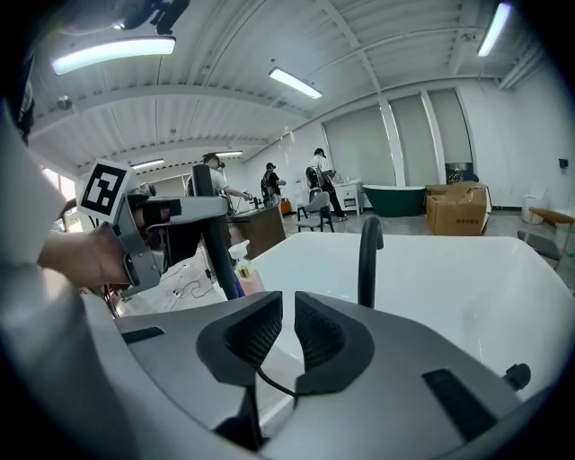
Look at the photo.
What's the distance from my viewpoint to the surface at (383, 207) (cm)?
236.6 cm
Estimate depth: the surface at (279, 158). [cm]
448.1 cm
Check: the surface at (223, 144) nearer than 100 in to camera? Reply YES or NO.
NO
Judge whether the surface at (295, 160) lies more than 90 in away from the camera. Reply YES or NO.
YES
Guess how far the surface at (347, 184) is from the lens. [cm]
288.2 cm
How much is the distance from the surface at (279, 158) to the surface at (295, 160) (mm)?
688 mm
